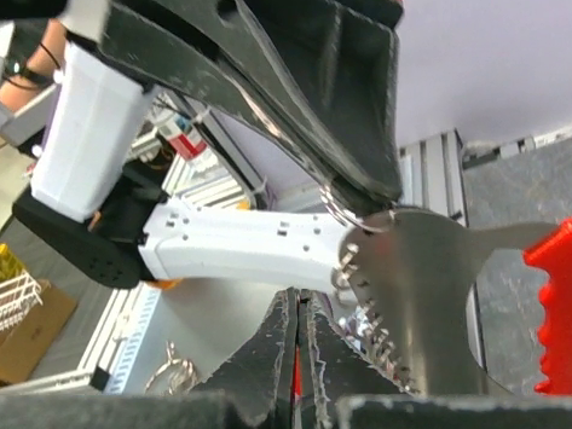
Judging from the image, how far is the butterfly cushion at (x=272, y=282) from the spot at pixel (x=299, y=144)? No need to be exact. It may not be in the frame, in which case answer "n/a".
n/a

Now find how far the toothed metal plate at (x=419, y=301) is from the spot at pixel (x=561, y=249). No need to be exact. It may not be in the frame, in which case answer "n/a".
Roughly 4 cm

